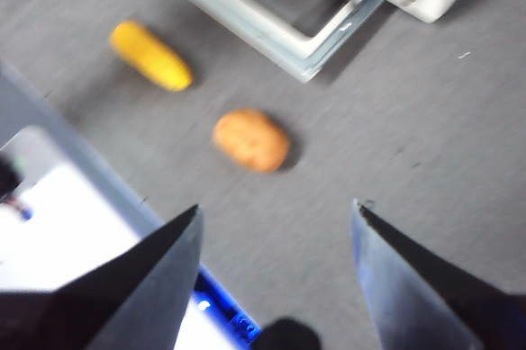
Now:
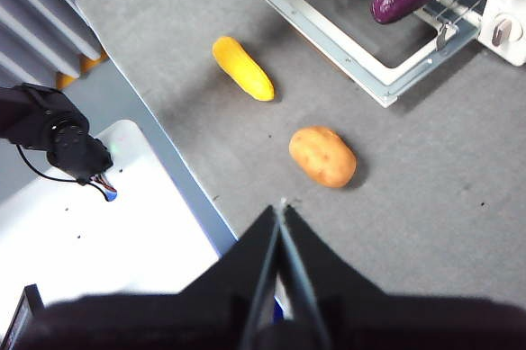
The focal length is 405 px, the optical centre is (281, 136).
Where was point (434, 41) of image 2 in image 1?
[348, 5]
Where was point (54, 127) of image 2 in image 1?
out of view
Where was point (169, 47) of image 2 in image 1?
[63, 41]
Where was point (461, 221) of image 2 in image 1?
[397, 184]
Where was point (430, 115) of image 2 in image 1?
[355, 82]
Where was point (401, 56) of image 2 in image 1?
[317, 24]
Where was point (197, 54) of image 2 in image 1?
[98, 45]
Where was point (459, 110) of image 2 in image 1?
[382, 72]
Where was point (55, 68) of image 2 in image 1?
out of view
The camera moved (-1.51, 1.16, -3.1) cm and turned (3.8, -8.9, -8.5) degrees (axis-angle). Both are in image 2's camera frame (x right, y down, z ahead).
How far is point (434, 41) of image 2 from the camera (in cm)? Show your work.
Same point in image 1: (348, 5)
Lens distortion: small
Without the rotation = (348, 5) rotated by (-3.8, 8.9, 8.5) degrees = (430, 45)
Shift in x = 430 − 434 = -4 px, too small to triangulate
Depth by eye ≈ 53.1 cm
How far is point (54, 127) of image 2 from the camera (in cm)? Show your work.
Same point in image 1: out of view, so can't triangulate
Depth by eye ≈ 49.1 cm
